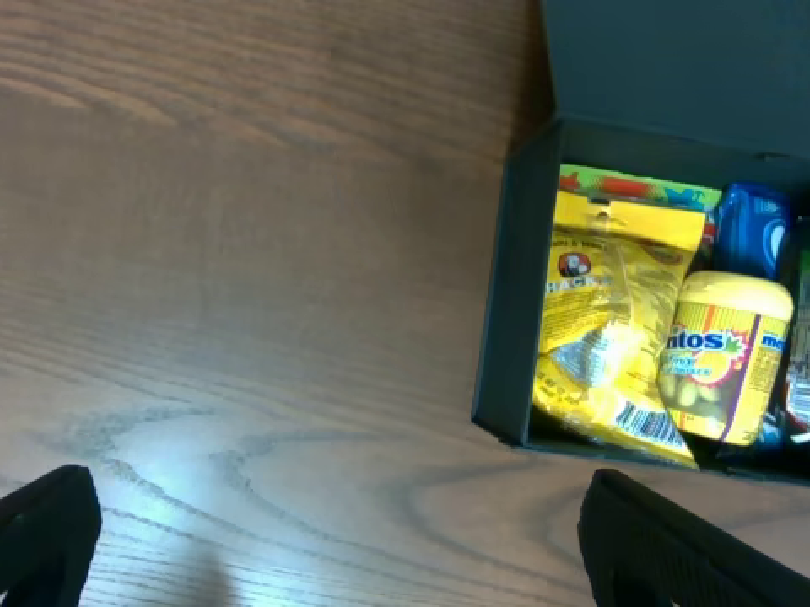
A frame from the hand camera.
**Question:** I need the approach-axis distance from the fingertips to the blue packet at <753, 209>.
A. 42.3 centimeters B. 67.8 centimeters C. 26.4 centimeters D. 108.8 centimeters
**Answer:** C

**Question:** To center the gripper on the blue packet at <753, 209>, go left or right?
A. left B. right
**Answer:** B

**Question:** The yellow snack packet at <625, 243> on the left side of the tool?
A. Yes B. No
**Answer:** B

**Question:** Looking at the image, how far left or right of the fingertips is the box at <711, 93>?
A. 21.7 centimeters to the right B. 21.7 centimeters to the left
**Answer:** A

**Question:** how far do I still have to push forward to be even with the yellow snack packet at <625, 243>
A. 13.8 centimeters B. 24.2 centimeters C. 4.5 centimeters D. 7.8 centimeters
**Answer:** B

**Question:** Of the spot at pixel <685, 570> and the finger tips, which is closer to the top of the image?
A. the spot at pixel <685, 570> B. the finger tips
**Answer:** B

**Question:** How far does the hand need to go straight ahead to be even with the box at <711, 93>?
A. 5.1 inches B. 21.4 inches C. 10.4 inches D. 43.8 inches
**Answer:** C

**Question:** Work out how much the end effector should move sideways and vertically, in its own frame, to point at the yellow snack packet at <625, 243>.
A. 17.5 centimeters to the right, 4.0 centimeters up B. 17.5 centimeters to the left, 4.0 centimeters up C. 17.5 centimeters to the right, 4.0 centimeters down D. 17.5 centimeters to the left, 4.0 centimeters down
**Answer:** C

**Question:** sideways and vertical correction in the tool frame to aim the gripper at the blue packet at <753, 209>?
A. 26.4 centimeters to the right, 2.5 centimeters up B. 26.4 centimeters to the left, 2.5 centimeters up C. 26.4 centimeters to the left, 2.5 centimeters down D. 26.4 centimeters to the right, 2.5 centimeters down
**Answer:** D

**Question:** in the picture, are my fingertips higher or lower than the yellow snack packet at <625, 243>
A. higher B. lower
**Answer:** B

